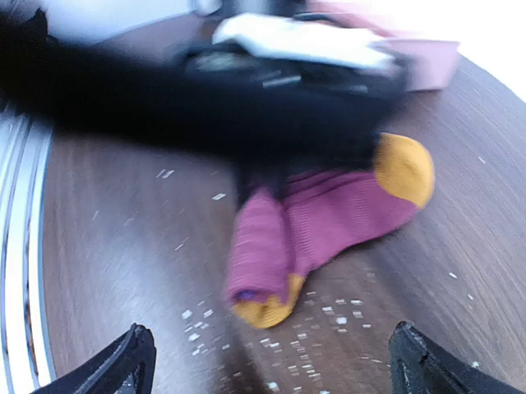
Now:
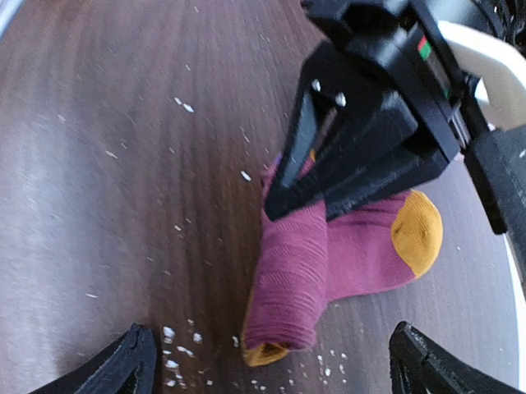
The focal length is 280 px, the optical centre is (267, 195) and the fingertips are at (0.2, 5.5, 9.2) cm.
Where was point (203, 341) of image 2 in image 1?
[215, 315]
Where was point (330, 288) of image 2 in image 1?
[322, 250]
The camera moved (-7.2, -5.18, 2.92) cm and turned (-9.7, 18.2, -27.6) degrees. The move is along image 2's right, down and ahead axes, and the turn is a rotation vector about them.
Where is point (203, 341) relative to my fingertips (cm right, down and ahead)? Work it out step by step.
Match in image 1: (215, 315)
Lens distortion: significant, but it mostly cancels in the depth
Corrected for the turn = (215, 315) rotated by (9.7, -18.2, 27.6) degrees = (76, 214)
Parallax in x = 76 − 203 = -127 px
Pixels from centre = 76 − 267 = -191 px
Depth = (focal length × move right − pixels from centre × move ahead) ÷ parallax = (280 × (-7.2) − (-191) × 2.92) ÷ (-127) = (-2016 − (-557.72)) ÷ (-127) = -1458.28 ÷ (-127) = 11.5 cm
Right of the camera ≈ -3.0 cm
Down from the camera ≈ 6.8 cm
From the fingertips = (right, down, depth) − fingertips = (-3.0, 6.8, 11.5) − (0.2, 5.5, 9.2) = (-3.2, 1.3, 2.3) cm
Between the fingers? no
